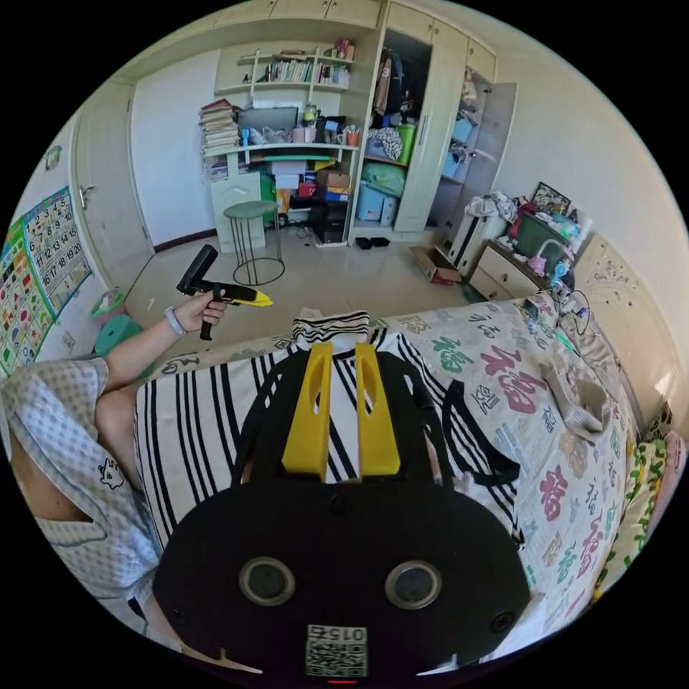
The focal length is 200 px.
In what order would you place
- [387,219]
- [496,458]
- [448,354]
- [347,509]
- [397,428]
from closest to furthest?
[347,509], [397,428], [496,458], [448,354], [387,219]

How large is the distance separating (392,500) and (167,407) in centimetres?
42.5

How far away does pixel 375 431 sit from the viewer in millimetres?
70

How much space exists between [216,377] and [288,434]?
0.354 meters

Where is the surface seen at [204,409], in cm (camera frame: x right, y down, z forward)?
(-25.1, 10.5, 29.9)

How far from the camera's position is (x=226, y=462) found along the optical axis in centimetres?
25.7

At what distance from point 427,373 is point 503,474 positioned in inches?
11.28

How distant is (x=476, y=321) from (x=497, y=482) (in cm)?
55.8

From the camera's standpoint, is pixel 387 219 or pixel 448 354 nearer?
pixel 448 354

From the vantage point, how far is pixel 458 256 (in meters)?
1.561

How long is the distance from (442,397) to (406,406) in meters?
0.382

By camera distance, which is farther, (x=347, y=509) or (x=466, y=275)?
(x=466, y=275)

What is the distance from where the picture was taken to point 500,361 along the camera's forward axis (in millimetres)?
520

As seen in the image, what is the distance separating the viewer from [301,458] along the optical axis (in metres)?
0.061

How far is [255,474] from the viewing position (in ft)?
0.181

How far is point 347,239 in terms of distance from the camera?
183.6 cm

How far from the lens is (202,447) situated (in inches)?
10.21

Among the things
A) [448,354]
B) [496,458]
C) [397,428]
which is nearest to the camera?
[397,428]

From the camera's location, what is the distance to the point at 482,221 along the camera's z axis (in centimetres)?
118.2

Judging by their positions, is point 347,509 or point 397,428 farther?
point 397,428

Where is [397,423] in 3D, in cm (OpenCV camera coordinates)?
(2.0, 2.8, 7.2)

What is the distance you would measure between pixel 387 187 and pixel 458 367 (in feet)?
6.275

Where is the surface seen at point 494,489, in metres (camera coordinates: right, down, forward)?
(0.286, 0.267, 0.264)
